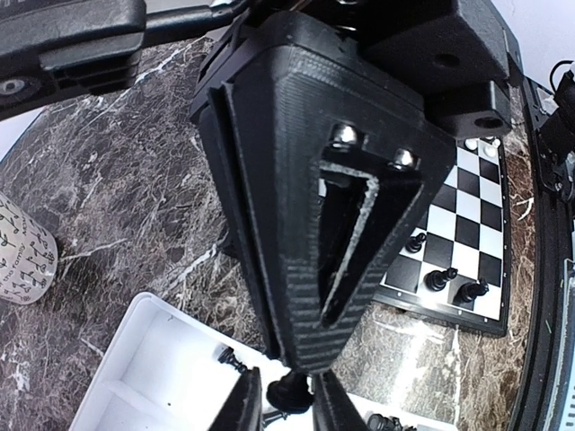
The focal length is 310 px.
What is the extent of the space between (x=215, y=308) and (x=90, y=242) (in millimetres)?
147

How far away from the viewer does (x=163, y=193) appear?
0.979 ft

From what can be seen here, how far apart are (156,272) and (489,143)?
0.411 m

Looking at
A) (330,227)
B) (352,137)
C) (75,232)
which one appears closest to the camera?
(352,137)

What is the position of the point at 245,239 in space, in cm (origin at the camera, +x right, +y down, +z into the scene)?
(-0.9, 0.6, 8.3)

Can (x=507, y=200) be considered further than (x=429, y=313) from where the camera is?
Yes

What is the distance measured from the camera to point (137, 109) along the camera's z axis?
35.3 centimetres

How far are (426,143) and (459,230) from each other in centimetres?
24.3

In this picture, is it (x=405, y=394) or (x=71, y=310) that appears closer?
(x=405, y=394)

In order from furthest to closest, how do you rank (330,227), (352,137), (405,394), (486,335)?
(486,335) → (405,394) → (330,227) → (352,137)

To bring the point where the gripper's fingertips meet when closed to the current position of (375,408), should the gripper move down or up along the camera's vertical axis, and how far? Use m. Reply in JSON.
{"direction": "down", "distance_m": 0.079}

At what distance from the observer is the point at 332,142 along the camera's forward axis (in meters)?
0.061

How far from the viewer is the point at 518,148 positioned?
0.350m

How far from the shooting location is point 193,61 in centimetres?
39.8

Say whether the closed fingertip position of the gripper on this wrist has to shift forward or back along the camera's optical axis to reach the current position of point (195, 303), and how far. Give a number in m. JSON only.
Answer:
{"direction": "forward", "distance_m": 0.159}

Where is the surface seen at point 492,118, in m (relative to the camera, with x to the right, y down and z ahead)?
(0.053, -0.024, 0.061)

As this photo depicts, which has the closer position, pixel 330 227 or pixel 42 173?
pixel 330 227

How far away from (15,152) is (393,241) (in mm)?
490

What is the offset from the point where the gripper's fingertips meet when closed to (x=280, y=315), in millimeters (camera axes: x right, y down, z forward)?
(-2, -29, -18)

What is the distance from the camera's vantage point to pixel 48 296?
24.3 centimetres

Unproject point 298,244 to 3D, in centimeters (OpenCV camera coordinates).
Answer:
(0.4, 0.6, 6.7)

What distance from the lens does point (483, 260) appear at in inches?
10.09

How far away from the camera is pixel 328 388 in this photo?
74 mm

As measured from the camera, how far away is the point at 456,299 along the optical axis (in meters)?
0.239

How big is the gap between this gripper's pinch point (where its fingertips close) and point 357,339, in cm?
16.9

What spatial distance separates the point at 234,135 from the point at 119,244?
0.245 meters

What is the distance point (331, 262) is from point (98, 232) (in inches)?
10.71
